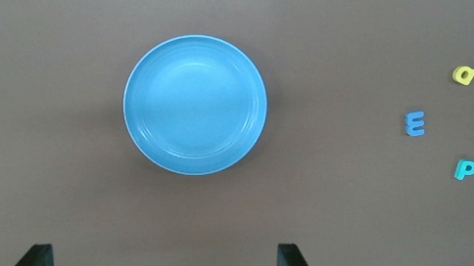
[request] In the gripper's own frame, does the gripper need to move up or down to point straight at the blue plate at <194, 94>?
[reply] In the end effector's frame, the vertical direction toward the blue plate at <194, 94> is up.
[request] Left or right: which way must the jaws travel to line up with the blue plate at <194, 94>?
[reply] With respect to the fingers, the blue plate at <194, 94> is located on the right.
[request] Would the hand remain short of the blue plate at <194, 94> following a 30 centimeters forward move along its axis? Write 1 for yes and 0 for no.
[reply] 1
